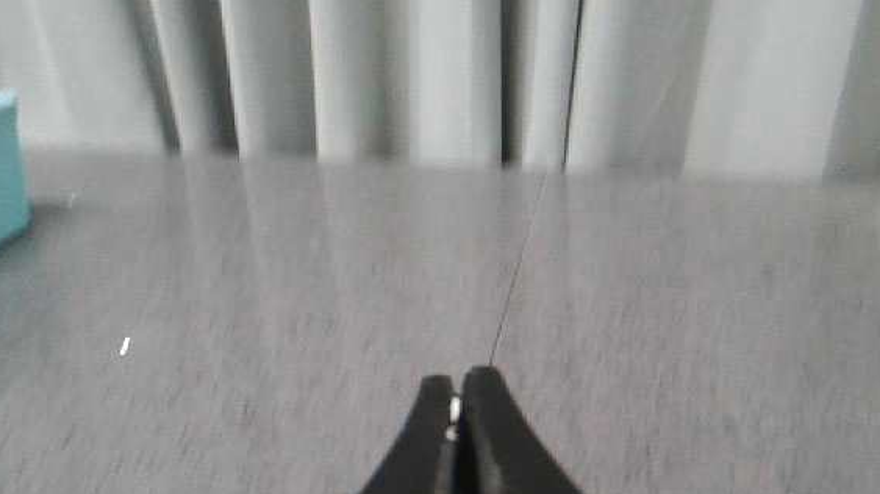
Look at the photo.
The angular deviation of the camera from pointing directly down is 65°.
